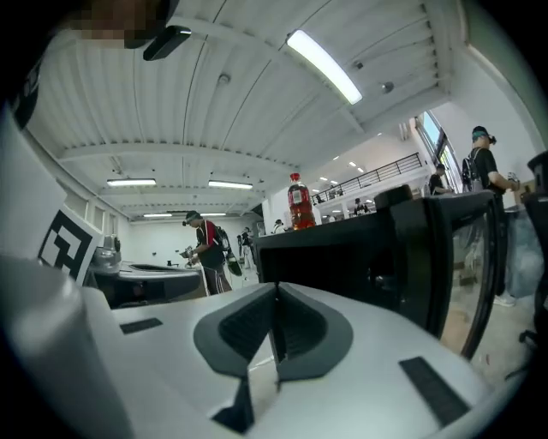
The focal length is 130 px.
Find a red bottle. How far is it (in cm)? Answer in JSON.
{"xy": [297, 194], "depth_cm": 32.3}
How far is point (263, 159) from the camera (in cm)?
289.5
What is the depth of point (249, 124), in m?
1.858
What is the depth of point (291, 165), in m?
3.396
